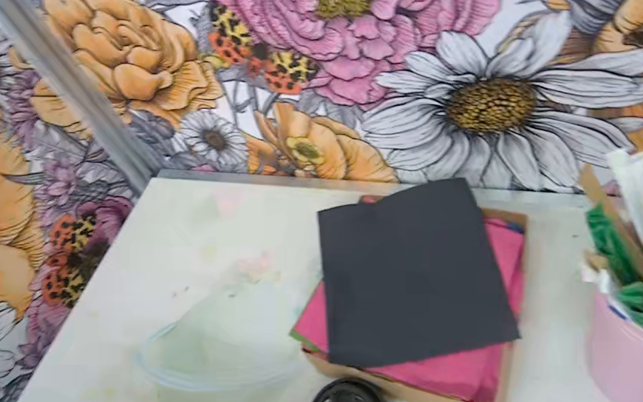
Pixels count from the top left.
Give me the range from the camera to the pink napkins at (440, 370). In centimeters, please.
~50.5 centimeters.

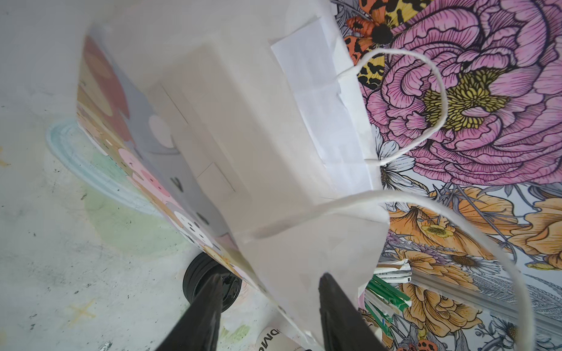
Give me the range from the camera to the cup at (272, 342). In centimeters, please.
~44.6 centimeters.

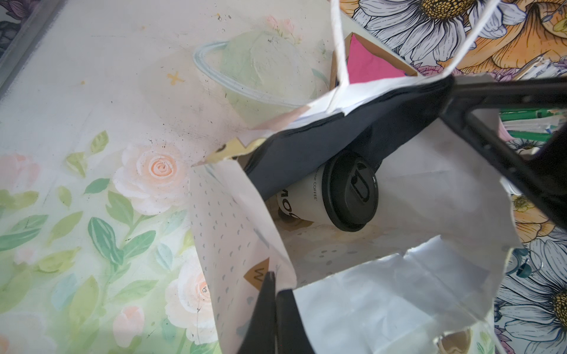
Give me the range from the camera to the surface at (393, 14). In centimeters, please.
~48.6 centimeters.

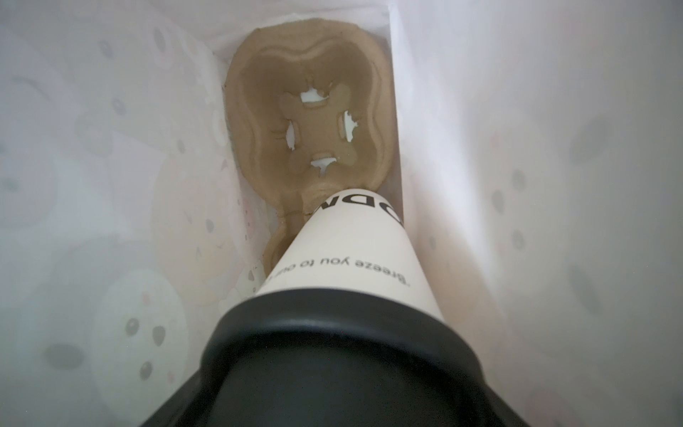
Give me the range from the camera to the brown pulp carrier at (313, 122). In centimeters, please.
~19.0 centimeters.

